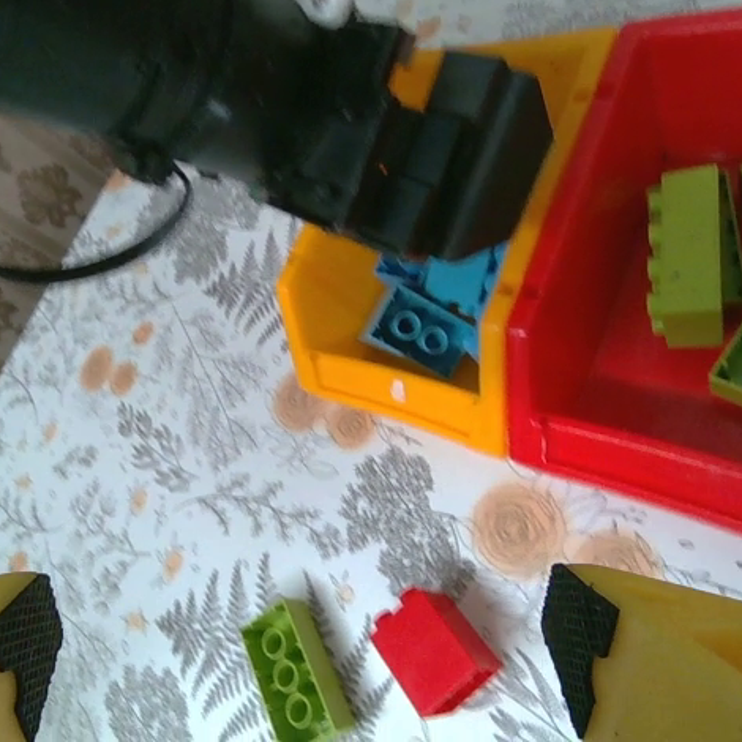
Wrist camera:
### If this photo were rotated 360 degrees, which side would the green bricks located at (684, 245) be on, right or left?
Right.

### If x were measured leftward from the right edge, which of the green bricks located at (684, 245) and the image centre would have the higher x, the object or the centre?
The centre.

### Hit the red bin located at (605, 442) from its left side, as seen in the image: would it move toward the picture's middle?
No.

